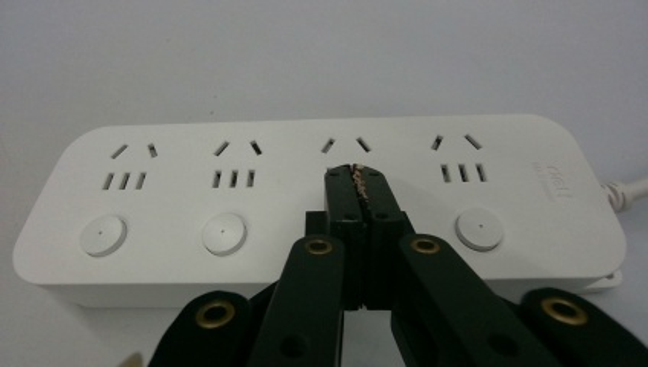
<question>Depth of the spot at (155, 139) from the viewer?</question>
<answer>~5.3 in</answer>
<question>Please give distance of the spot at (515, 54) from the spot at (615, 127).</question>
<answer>~2.7 in</answer>
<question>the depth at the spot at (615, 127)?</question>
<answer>~6.5 in</answer>
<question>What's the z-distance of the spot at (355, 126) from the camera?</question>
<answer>~5.3 in</answer>
